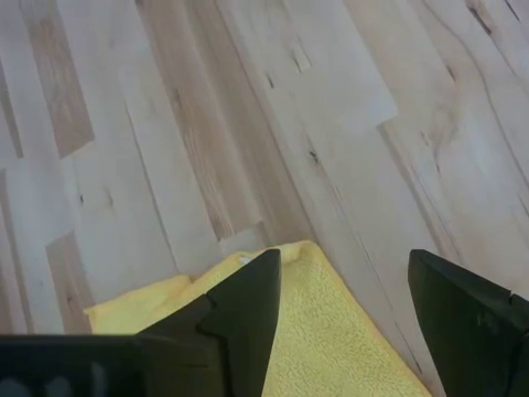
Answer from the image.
Input: How far should the end effector advance along its axis to be level with the yellow towel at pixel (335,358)? Use a full sentence.
Output: The approach depth from the fingertips to the yellow towel is about 0.104 meters.
Input: For the yellow towel, give the up-or-down offset from the gripper's boresight in the wrist image. Use a full sentence.
Output: Relative to where the jaws point in the wrist view, the yellow towel is 0.140 meters down.
